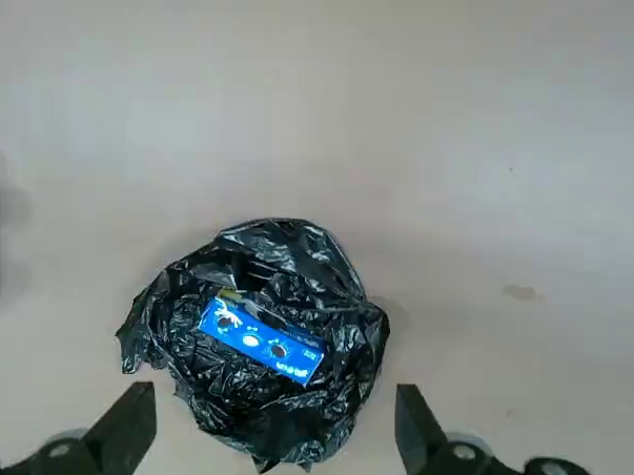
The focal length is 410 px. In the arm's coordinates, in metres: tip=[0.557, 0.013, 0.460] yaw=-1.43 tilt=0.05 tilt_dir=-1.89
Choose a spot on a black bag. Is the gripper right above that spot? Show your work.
Black bag: pixel (308, 285)
Spot straight below the gripper: (285, 255)
Error right in the picture ≈ 0.029 m
Error up in the picture ≈ -0.038 m
Picture right, in the arm's axes = (cos(yaw), sin(yaw)) = (cos(-1.43), sin(-1.43)) = (0.140, -0.990)
Picture up, in the arm's axes = (-sin(yaw), cos(yaw)) = (0.990, 0.140)
Move = error right * picture right + error up * picture up = 0.029 * (0.140, -0.990) + (-0.038) * (0.990, 0.140) = (-0.034, -0.034) m
Target = tip + move = (0.557, 0.013) + (-0.034, -0.034) = (0.523, -0.021) m
Distance to move = sqrt((-0.034)^2 + (-0.034)^2) = 0.048 m
Lined up (within 0.02 m)? 0.048 >= 0.02, so no
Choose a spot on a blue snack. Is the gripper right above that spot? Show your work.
Blue snack: pixel (261, 335)
Spot straight below the gripper: (285, 255)
Error right in the picture ≈ -0.035 m
Error up in the picture ≈ -0.118 m
Picture right, in the arm's axes = (cos(yaw), sin(yaw)) = (cos(-1.43), sin(-1.43)) = (0.140, -0.990)
Picture up, in the arm's axes = (-sin(yaw), cos(yaw)) = (0.990, 0.140)
Move = error right * picture right + error up * picture up = -0.035 * (0.140, -0.990) + (-0.118) * (0.990, 0.140) = (-0.122, 0.018) m
Target = tip + move = (0.557, 0.013) + (-0.122, 0.018) = (0.435, 0.031) m
Distance to move = sqrt((-0.122)^2 + 0.018^2) = 0.123 m
Lined up (within 0.02 m)? 0.123 >= 0.02, so no
